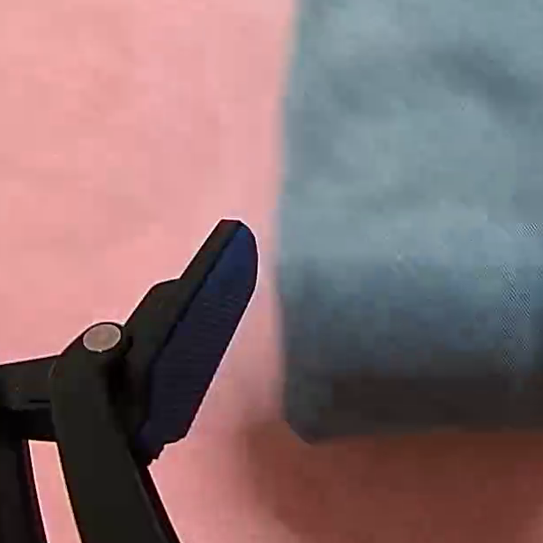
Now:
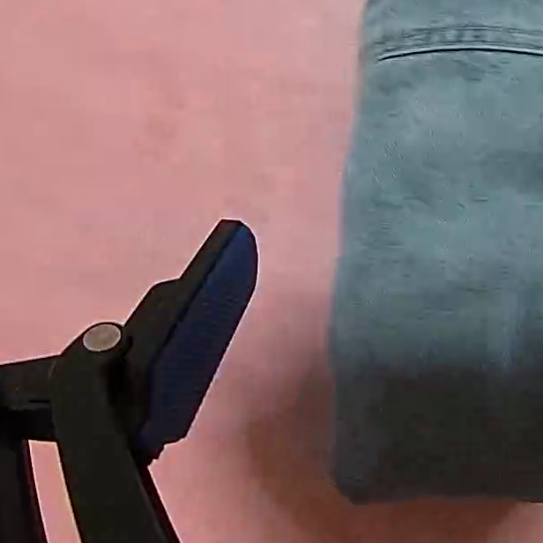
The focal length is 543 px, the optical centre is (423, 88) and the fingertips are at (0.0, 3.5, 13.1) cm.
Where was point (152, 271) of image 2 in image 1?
[116, 229]
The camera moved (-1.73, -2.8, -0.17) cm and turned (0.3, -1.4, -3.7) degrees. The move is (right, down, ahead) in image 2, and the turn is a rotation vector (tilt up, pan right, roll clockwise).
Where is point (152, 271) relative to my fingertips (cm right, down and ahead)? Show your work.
Match in image 1: (116, 229)
Lens distortion: too large to triangulate
Depth by eye ≈ 22.2 cm
Right of the camera ≈ -12.8 cm
Down from the camera ≈ 8.6 cm
From the fingertips = (right, down, depth) − fingertips = (-12.8, 8.6, 22.2) − (0.0, 3.5, 13.1) = (-12.8, 5.1, 9.1) cm
Would the fingertips close on that exact spot? no
